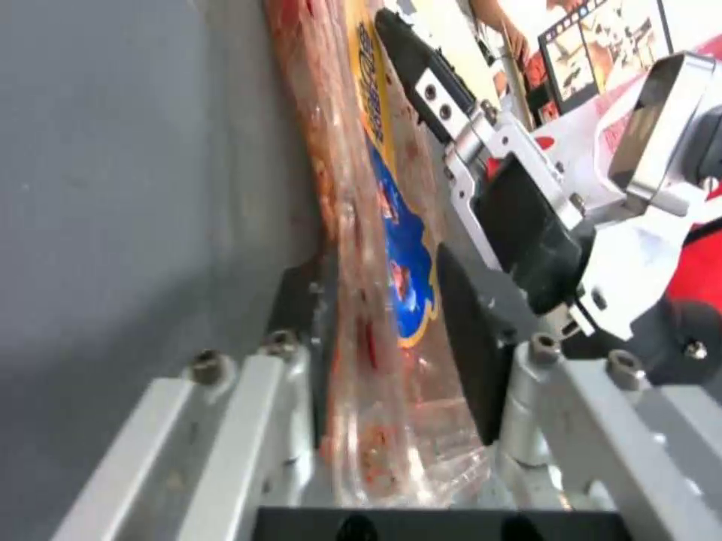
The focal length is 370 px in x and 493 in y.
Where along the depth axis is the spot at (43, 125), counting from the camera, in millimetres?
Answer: 89mm or so.
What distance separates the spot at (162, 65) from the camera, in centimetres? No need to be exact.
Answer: About 12cm from the camera.
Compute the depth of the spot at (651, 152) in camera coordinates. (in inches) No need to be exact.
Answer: 5in from the camera.
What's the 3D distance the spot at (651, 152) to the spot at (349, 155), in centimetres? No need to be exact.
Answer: roughly 11cm
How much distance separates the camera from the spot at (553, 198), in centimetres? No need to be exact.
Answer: Somewhere near 14cm.
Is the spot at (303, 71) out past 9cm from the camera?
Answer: Yes.
